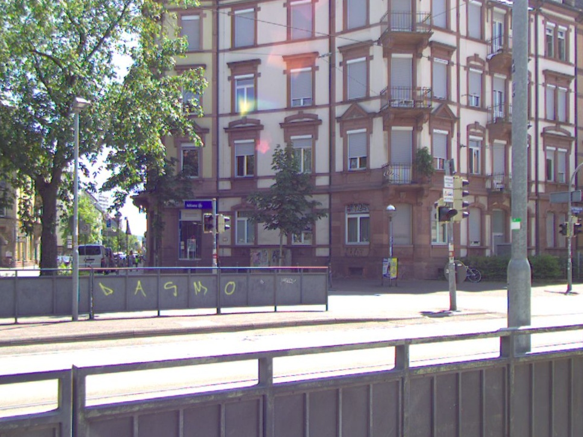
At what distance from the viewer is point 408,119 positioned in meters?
31.2

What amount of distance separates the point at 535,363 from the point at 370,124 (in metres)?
24.1

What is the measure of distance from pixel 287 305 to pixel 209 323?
4068mm

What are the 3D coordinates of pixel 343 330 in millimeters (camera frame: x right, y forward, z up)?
(920, 10872, -1969)

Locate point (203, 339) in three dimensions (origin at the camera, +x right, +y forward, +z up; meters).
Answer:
(-1.46, 9.53, -1.91)

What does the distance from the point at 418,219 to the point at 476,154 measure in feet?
20.0

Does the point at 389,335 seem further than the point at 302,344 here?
Yes

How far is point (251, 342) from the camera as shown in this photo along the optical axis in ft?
30.2

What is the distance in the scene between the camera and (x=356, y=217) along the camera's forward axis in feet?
104

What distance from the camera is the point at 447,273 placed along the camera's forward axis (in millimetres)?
15747

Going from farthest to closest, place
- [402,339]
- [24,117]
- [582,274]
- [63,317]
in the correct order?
[582,274] > [24,117] > [63,317] > [402,339]

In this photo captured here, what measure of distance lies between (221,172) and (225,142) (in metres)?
1.68

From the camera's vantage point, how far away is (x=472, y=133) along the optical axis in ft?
112

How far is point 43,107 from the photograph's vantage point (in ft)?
59.1

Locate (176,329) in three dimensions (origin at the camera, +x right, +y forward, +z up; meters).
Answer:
(-2.04, 10.26, -1.89)

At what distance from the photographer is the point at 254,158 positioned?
110ft

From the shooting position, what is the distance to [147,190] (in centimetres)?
3041

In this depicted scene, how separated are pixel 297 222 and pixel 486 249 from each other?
12050 millimetres

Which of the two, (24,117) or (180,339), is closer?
(180,339)

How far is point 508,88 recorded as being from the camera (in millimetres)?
3330

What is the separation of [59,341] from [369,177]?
23.9 meters

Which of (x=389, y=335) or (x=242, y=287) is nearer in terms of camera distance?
(x=389, y=335)

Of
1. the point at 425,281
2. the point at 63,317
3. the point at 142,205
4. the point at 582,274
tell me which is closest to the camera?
the point at 63,317
